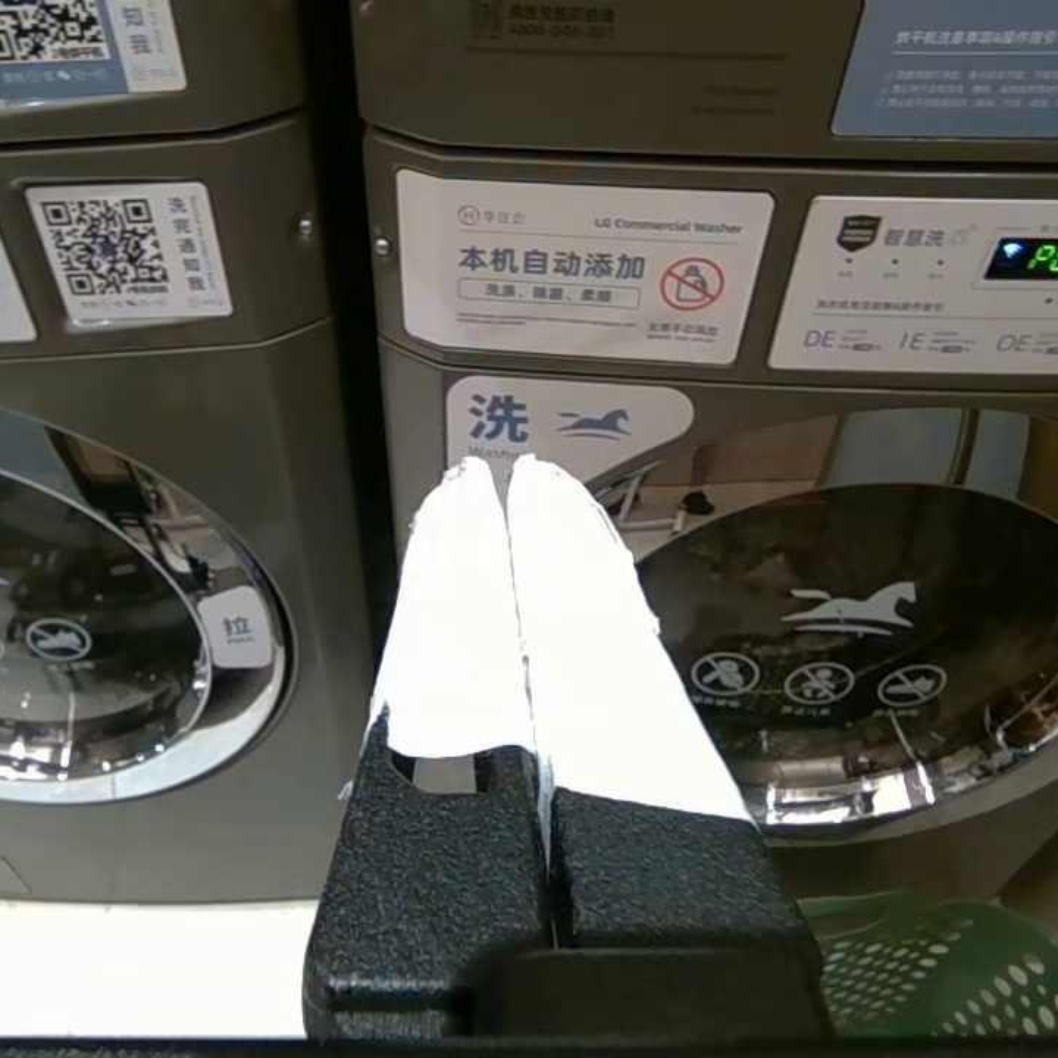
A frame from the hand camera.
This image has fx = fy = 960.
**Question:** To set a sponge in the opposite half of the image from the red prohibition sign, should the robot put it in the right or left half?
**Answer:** Left

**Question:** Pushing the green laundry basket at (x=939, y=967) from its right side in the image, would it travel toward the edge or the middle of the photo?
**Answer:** The middle

